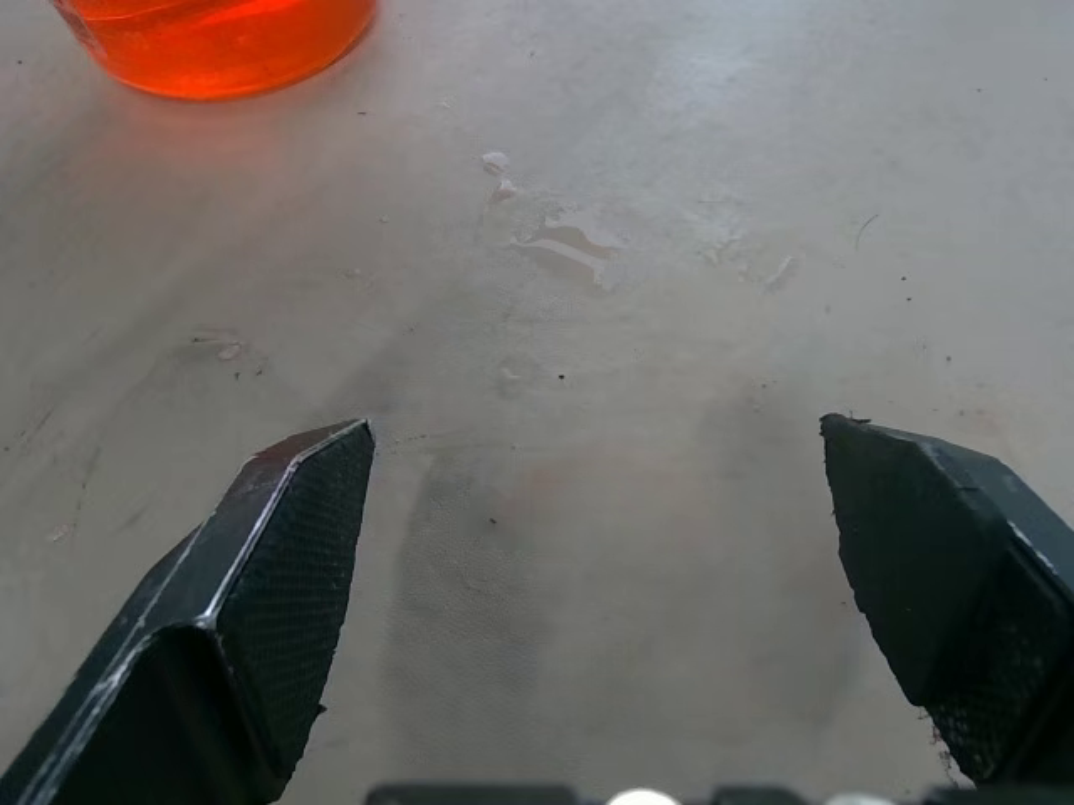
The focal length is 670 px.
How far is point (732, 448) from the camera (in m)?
0.115
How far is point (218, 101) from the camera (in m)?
0.162
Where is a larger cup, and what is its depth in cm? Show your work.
Location: (215, 37)
Opposite edges: (88, 51), (348, 51)
Apparent span = 348 - 88 = 260 px
Actual span ≈ 6.0 cm
Distance from the camera = focal length × actual span / apparent span = 670 × 6.0 / 260 = 15.5 cm
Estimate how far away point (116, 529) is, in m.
0.109
